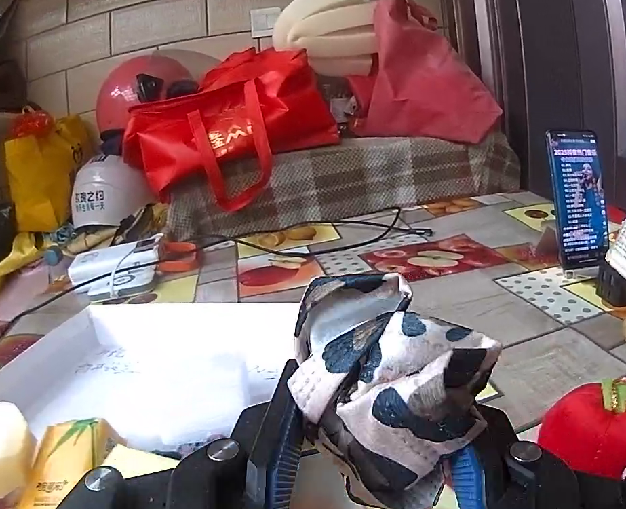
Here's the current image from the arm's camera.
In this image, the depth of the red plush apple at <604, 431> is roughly 0.141 meters.
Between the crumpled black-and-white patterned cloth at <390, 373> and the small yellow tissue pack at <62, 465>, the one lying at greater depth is the small yellow tissue pack.
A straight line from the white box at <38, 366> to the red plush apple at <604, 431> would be 0.413 meters long.
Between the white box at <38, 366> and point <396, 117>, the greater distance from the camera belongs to point <396, 117>.
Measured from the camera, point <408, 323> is 0.085 meters away.
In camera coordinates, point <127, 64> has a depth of 0.820 meters.
